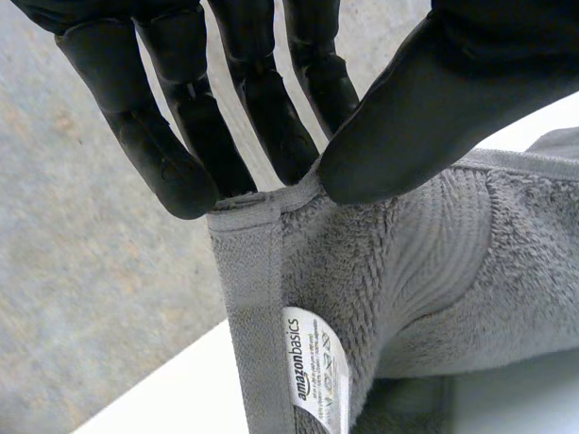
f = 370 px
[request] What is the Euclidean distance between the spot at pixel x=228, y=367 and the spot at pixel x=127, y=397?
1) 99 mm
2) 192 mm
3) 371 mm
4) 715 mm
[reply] 2
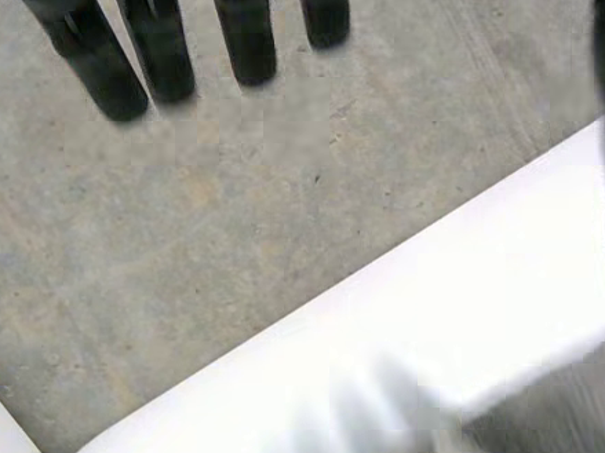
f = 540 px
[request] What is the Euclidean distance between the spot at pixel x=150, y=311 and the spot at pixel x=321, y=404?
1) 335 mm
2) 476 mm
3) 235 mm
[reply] 3
